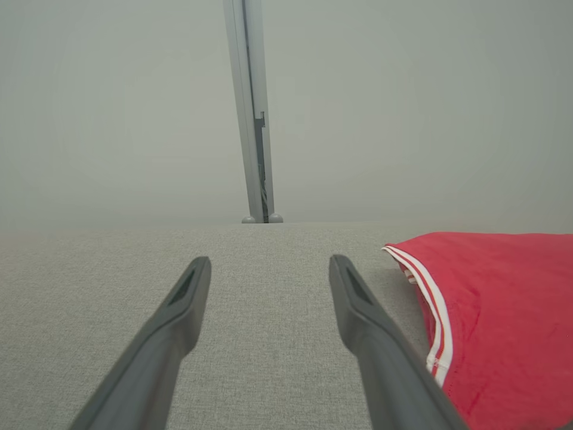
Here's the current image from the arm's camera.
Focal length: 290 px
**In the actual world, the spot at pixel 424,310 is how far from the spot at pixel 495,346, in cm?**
It comes to 5.7 centimetres.

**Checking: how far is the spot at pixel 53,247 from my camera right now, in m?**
Approximately 0.462 metres.

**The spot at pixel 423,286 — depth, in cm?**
It's 26.7 centimetres away.

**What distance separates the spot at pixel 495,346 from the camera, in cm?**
Maybe 22.2 centimetres.

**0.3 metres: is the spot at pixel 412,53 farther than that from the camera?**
yes

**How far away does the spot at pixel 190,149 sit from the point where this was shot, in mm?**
About 750 millimetres.

